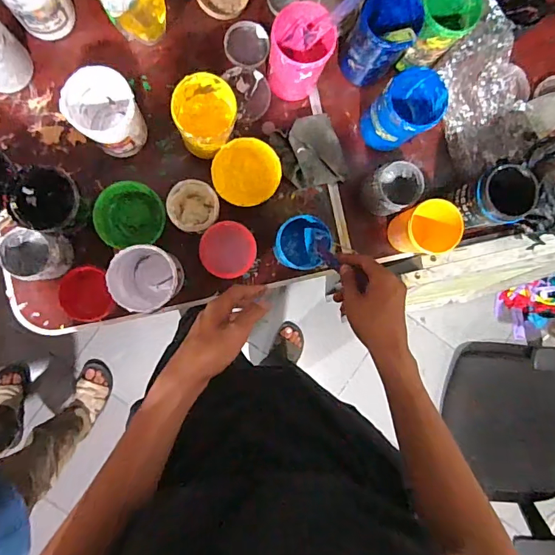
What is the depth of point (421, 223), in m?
0.679
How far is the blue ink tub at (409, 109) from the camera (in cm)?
71.2
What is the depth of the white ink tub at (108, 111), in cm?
67.0
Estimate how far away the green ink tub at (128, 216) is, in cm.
72.7
